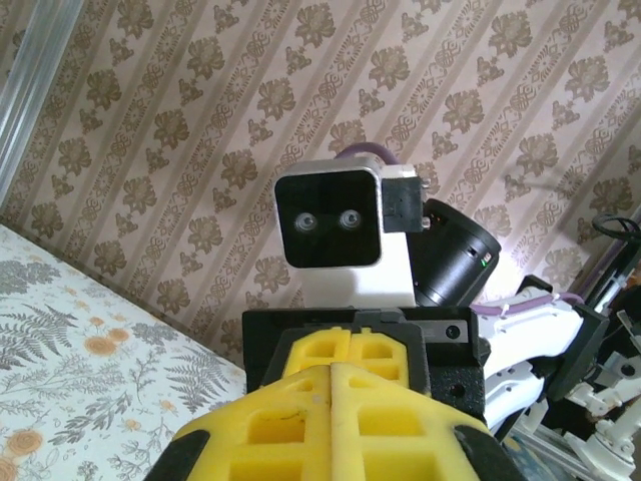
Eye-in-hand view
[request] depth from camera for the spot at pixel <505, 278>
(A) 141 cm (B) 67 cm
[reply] B
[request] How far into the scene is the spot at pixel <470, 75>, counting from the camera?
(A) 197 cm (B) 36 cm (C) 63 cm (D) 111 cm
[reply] C
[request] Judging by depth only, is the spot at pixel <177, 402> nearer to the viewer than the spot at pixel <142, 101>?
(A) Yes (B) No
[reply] A
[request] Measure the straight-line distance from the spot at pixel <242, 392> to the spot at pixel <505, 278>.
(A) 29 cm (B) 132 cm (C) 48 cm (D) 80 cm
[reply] C
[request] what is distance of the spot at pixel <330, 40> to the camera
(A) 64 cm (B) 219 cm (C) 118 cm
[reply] A
